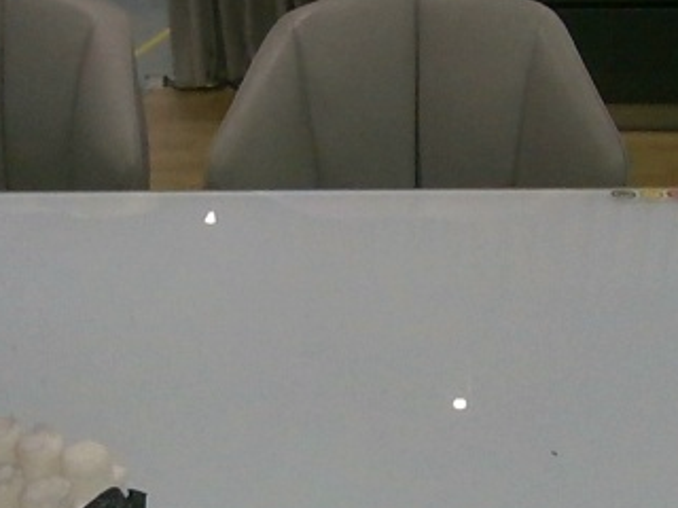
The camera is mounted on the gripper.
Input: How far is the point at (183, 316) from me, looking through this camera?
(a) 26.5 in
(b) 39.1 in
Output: (a) 26.5 in
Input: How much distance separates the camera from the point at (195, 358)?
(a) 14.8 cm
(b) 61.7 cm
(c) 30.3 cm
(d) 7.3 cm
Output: (b) 61.7 cm
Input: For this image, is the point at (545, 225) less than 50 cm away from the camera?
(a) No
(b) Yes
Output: (a) No
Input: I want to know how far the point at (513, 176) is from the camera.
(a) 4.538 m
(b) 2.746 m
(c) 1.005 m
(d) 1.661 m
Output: (c) 1.005 m
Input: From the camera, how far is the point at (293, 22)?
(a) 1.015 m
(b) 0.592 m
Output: (a) 1.015 m
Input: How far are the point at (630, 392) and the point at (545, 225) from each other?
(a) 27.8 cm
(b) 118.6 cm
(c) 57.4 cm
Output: (a) 27.8 cm
